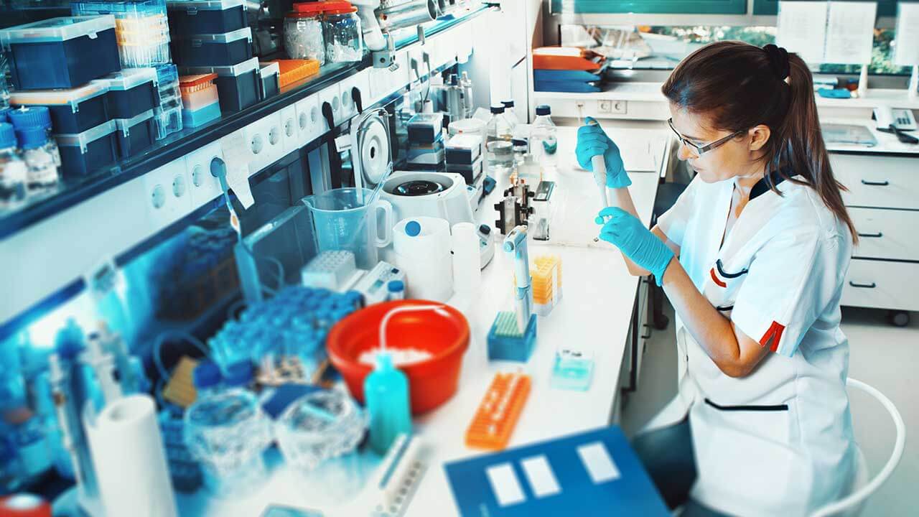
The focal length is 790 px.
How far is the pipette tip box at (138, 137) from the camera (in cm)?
188.5
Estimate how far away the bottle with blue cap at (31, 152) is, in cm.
170.0
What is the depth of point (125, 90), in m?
1.85
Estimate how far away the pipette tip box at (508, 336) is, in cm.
177.7
